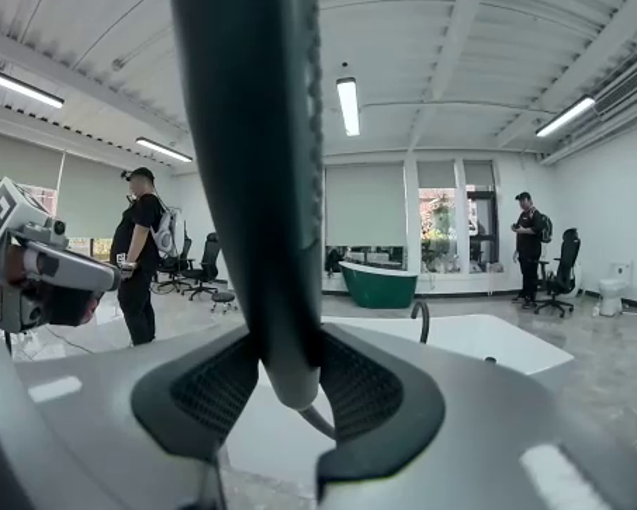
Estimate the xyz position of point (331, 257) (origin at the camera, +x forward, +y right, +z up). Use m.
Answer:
(4.162, 0.250, -0.057)

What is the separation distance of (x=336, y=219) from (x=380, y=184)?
1.091 m

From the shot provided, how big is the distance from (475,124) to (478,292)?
295.5 centimetres

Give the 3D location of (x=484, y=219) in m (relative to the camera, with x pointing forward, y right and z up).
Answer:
(3.599, 3.263, 0.570)

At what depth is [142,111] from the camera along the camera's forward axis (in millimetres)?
1897

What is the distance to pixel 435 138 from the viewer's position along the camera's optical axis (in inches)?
128.69

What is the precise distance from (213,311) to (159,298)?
1138 millimetres

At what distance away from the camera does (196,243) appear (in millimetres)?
4553

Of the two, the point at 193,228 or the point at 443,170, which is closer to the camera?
the point at 443,170

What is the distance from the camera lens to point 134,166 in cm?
341.4

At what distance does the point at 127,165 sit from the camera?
323.7cm

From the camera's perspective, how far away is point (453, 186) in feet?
11.743

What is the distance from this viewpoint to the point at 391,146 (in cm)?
342.5

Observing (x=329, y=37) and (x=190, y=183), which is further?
(x=190, y=183)

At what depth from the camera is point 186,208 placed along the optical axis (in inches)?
178.40

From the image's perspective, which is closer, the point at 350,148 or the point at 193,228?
the point at 350,148

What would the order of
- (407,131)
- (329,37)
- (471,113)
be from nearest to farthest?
(329,37), (471,113), (407,131)

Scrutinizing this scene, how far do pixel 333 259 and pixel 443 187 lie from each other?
8.271ft

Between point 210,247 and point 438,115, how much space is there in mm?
4392

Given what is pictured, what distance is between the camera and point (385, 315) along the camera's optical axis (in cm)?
307.1

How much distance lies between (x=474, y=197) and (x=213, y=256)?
5.047 metres

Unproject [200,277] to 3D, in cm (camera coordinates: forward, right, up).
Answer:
(332.6, -201.8, -44.0)

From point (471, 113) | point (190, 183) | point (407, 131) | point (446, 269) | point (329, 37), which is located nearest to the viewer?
point (329, 37)
